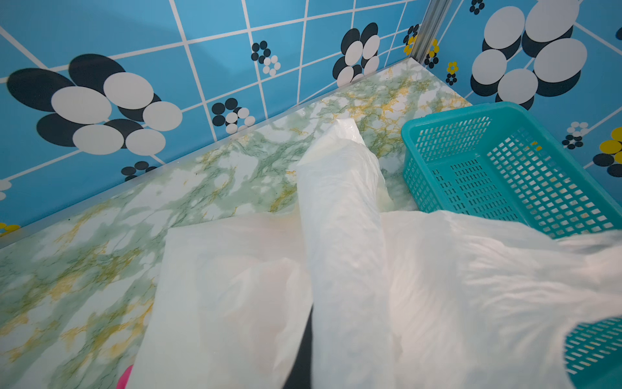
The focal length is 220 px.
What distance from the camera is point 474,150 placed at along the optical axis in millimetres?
461

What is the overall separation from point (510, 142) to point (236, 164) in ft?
1.722

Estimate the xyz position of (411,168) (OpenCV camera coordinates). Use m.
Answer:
(0.149, -0.018, 0.375)

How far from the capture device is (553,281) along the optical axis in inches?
3.53

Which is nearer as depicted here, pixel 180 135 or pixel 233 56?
pixel 233 56

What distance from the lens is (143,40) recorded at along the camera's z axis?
11.35 inches

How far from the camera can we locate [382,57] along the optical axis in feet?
1.966

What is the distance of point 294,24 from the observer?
0.394 metres

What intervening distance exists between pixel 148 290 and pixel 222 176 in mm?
190

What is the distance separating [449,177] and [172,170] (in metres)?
0.532

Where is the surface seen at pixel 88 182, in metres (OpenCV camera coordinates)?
(-0.402, 0.004, 0.370)

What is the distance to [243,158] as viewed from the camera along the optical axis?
42.4cm

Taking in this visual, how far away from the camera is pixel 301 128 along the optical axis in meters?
0.472

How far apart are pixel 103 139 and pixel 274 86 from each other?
0.296m

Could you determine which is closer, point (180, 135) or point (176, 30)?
point (176, 30)

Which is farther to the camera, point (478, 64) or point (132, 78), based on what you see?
point (478, 64)

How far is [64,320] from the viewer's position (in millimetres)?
286

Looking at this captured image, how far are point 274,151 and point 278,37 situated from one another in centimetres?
19.3

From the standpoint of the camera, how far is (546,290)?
8.7 cm

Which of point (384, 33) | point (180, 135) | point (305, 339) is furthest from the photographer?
point (384, 33)

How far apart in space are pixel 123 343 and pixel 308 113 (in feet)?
1.491

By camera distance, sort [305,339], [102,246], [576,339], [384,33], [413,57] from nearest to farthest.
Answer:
[305,339], [576,339], [102,246], [384,33], [413,57]

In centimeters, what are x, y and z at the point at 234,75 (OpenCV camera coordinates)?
(-16.3, -17.6, 39.4)
